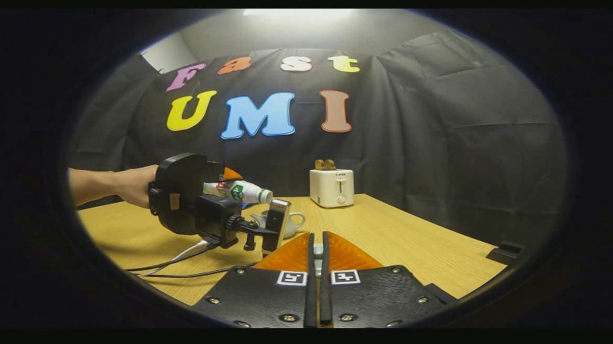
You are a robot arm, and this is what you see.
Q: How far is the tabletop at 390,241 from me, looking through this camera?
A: 27.0 centimetres
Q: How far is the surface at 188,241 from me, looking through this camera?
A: 27.1 centimetres
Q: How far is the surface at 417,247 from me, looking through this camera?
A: 22.2 centimetres
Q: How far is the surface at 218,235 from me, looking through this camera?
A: 18.1 centimetres
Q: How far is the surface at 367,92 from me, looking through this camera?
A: 81.7 centimetres
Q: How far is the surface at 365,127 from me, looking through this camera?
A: 81.0 centimetres
